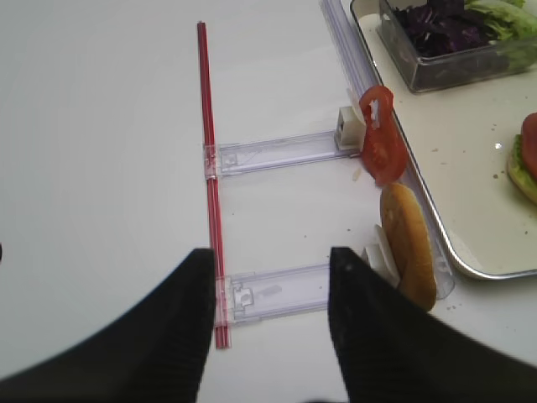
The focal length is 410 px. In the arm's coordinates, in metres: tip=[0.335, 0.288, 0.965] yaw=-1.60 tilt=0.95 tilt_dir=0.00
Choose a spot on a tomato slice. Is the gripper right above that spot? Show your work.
Tomato slice: pixel (379, 143)
Going straight down, the gripper lands at: (281, 381)
Gap right in the image ≈ 0.095 m
Gap up in the image ≈ 0.193 m
Image right, in the arm's axes = (cos(yaw), sin(yaw)) = (cos(-1.60), sin(-1.60)) = (-0.029, -1.000)
Image up, in the arm's axes = (-sin(yaw), cos(yaw)) = (1.000, -0.029)
Move = gap right × image right + gap up × image up = 0.095 × (-0.029, -1.000) + 0.193 × (1.000, -0.029) = (0.190, -0.101) m
Target = tip + move = (0.335, 0.288) + (0.190, -0.101) = (0.525, 0.187) m
Length of the move = √(0.190² + (-0.101)²) = 0.215 m
Lined up (within 0.02 m)? 0.215 ≥ 0.02, so no
